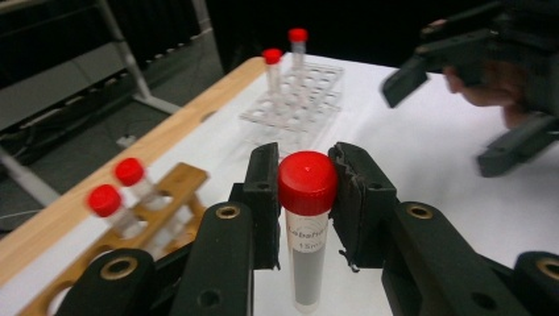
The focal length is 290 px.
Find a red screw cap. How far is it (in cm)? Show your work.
Location: (128, 170)
Edges: (120, 162), (139, 180)
Span in the image = sqrt((139 - 120)^2 + (180 - 162)^2) = 26 px
Actual span: about 2.0 cm
Distance = focal length * actual span / span in the image = 290 * 2.0 / 26 = 22.3 cm
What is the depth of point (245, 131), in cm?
44.8
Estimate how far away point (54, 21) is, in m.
1.578
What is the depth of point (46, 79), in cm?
135.3
